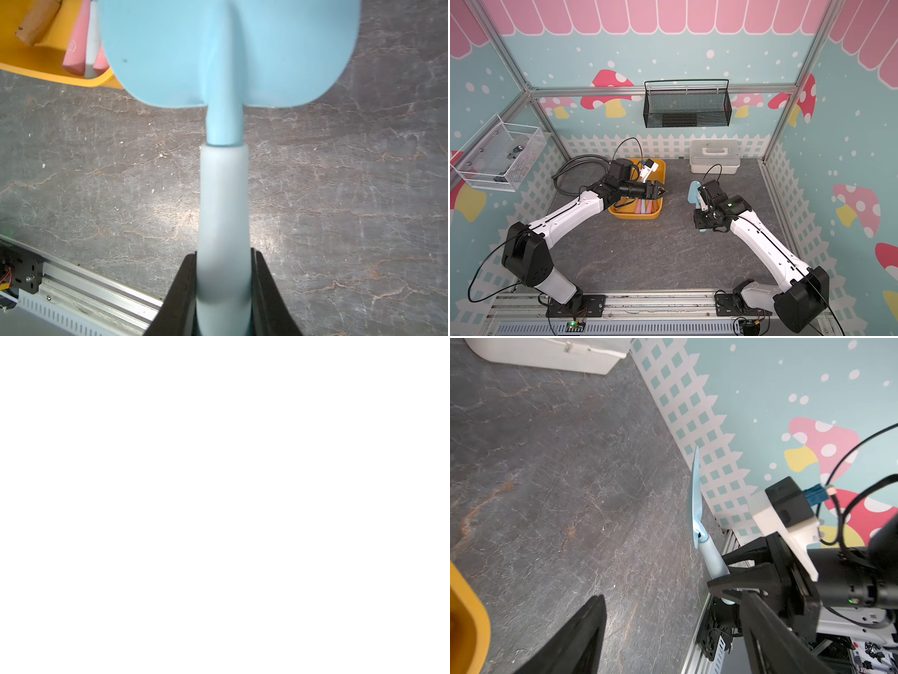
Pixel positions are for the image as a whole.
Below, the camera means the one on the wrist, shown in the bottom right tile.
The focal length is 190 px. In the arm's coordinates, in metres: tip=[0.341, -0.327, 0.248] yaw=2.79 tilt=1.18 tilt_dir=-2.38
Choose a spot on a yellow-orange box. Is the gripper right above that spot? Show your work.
Yellow-orange box: at (457, 586)
Where the gripper would land: (534, 611)
Gap right in the picture ≈ -0.077 m
Gap up in the picture ≈ 0.016 m
Picture right, in the arm's axes = (cos(yaw), sin(yaw)) = (cos(2.79), sin(2.79)) = (-0.939, 0.344)
Picture up, in the arm's axes = (-sin(yaw), cos(yaw)) = (-0.344, -0.939)
Move = gap right × picture right + gap up × picture up = -0.077 × (-0.939, 0.344) + 0.016 × (-0.344, -0.939) = (0.067, -0.042) m
Target = tip + move = (0.341, -0.327) + (0.067, -0.042) = (0.408, -0.369) m
Distance to move = √(0.067² + (-0.042)²) = 0.079 m
Lined up (within 0.02 m)? 0.079 ≥ 0.02, so no
